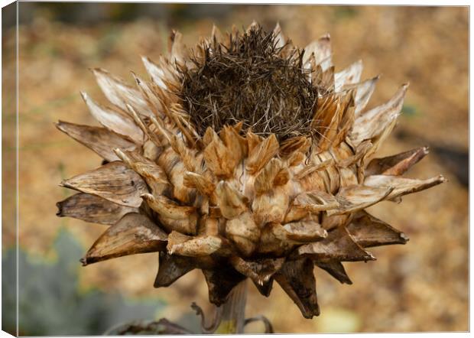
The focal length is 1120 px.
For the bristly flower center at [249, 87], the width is 5 cm.
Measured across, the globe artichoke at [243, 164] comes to 12 cm.
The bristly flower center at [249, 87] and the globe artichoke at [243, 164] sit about 3 cm from each other.
